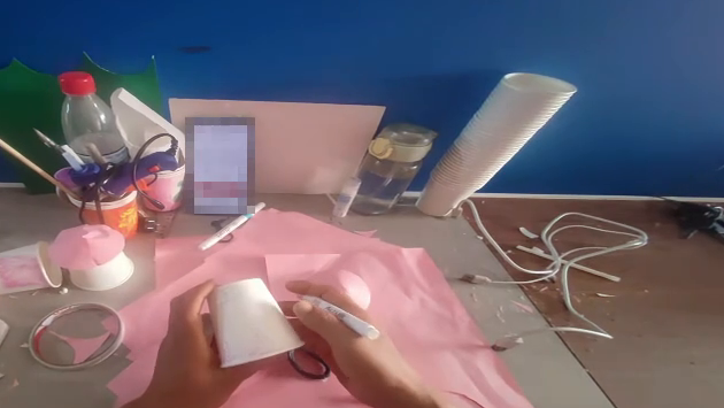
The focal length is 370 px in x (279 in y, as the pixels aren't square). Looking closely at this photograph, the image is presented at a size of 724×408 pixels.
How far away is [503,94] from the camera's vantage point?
1.576 ft

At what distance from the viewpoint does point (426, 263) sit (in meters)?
0.50

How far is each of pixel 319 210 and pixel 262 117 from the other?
0.19 meters

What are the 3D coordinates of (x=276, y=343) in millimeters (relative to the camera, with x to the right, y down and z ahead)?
(-58, 132, 244)

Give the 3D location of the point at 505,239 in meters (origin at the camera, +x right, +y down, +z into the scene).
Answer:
(0.190, 0.071, 0.606)

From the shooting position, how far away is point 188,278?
374 mm

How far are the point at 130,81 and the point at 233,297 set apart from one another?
1.073 feet

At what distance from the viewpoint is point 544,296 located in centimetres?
51.6

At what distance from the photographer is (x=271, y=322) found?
0.26 m

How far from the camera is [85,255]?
0.29m

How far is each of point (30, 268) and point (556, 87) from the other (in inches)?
23.19

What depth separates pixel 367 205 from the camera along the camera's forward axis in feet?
1.85

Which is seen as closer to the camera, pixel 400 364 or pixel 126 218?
pixel 400 364

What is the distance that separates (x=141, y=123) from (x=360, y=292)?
1.197 ft

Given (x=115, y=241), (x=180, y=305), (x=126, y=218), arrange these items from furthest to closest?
(x=126, y=218), (x=115, y=241), (x=180, y=305)

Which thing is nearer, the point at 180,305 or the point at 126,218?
the point at 180,305

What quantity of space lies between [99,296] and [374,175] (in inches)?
15.59

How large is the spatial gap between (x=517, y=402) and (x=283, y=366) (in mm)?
214

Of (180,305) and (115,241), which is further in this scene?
(115,241)

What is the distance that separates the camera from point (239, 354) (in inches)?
9.44

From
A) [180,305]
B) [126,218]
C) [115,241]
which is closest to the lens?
[180,305]

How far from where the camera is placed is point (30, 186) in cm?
40.4

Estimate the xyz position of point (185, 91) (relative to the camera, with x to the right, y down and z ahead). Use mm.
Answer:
(-197, -171, 392)
